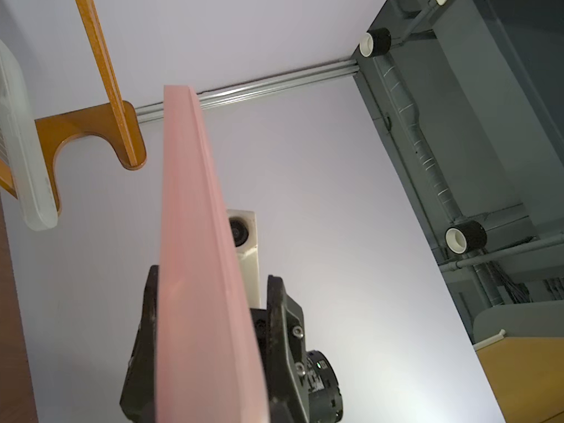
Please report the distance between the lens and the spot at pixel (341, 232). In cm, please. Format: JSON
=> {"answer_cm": 87.6}
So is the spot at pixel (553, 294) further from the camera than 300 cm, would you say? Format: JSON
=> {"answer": false}
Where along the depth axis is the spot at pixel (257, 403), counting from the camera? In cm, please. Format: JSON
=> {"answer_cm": 7.5}
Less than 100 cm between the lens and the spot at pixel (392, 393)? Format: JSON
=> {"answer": true}
